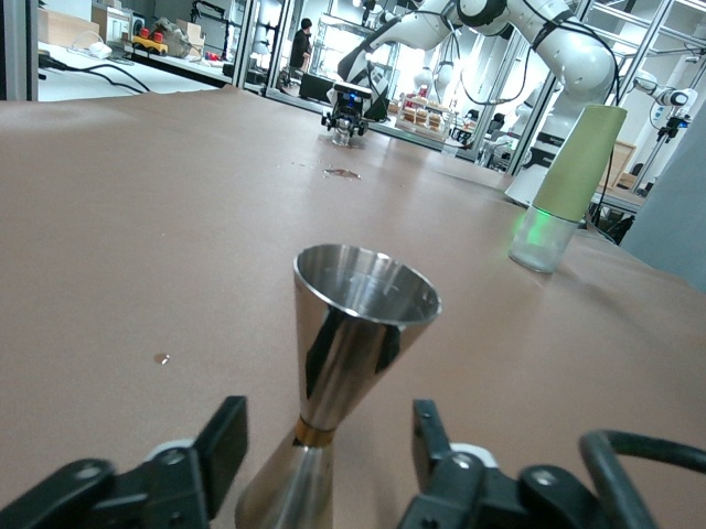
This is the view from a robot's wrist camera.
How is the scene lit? It is brightly lit, with the background looking whitish and reflections showing on shiny surfaces.
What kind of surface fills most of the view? It is a broad, smooth brown tabletop with a few small marks or spills on it.
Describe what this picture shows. A shiny metal jigger stands between black gripper fingers over a brown table, with a green and clear container and white robot arms further back.
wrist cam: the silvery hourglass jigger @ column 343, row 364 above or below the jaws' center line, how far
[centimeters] Go 3.7 centimeters up.
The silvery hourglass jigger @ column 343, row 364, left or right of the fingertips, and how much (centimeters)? Around 0.7 centimeters right.
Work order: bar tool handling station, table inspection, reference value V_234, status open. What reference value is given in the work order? V_234
